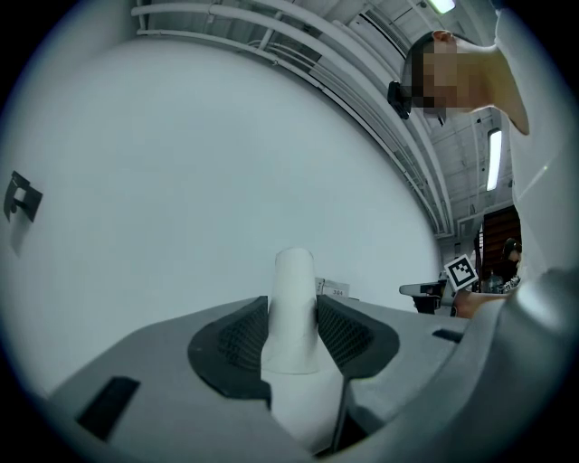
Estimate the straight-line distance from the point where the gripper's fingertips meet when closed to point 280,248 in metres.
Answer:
0.29

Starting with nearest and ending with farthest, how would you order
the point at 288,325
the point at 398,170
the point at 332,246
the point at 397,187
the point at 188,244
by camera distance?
the point at 288,325
the point at 188,244
the point at 332,246
the point at 397,187
the point at 398,170

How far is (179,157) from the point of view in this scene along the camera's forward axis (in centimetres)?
30.5

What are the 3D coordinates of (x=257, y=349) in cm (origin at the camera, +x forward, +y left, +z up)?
(8.6, 2.7, -9.7)

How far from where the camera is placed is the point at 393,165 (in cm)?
137.5

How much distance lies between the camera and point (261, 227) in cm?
38.8

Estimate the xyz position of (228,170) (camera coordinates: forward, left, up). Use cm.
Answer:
(37.3, 18.8, 17.7)

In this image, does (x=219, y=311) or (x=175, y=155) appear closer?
(x=219, y=311)

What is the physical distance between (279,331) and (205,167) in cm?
43.0

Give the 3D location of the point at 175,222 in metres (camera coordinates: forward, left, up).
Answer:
(0.277, 0.285, 0.014)

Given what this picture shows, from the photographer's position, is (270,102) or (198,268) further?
(270,102)

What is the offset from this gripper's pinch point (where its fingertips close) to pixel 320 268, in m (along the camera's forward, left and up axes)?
(0.348, -0.097, -0.084)

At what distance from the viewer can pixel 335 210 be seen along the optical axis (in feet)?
1.86

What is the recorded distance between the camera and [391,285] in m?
0.70

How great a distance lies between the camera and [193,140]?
332mm

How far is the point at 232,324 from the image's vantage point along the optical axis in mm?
62

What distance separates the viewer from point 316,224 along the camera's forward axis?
1.613 ft

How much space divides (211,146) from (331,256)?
1.859 ft

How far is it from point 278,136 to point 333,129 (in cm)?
51.9

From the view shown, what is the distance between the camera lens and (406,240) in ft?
3.26

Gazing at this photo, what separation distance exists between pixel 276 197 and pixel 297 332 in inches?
15.38

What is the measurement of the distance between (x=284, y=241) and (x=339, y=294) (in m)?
0.24

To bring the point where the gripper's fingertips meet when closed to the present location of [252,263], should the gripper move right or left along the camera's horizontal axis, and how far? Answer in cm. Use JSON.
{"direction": "left", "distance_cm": 10.9}

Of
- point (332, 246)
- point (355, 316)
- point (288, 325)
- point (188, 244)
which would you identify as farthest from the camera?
point (332, 246)

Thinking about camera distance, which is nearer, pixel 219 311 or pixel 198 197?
pixel 219 311

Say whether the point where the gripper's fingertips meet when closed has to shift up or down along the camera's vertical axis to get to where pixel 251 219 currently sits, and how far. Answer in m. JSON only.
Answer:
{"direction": "up", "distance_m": 0.080}

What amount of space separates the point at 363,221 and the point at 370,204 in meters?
0.17
